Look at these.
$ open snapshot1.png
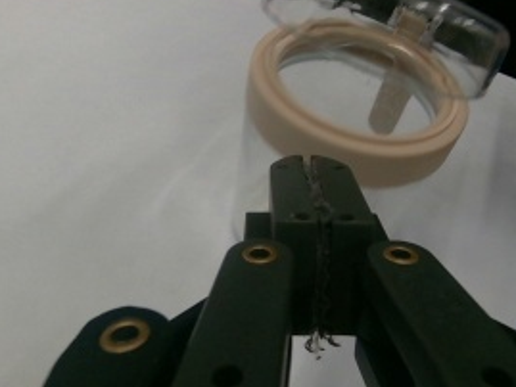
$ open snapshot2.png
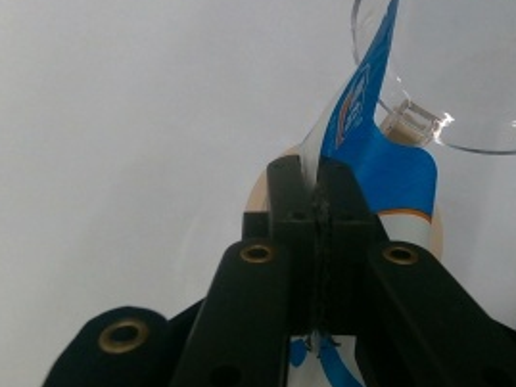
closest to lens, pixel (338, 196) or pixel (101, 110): Pixel (338, 196)
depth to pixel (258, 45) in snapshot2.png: 28.5 cm
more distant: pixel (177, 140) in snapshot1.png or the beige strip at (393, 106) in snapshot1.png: Pixel (177, 140) in snapshot1.png
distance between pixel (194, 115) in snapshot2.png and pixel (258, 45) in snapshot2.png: 6.7 cm
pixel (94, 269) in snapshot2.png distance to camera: 24.8 cm
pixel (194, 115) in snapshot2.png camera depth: 27.2 cm
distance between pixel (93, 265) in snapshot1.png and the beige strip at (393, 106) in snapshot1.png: 14.9 cm
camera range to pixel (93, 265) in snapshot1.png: 19.2 cm
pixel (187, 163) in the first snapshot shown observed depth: 23.7 cm
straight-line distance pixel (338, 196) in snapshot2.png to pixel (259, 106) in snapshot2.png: 18.9 cm
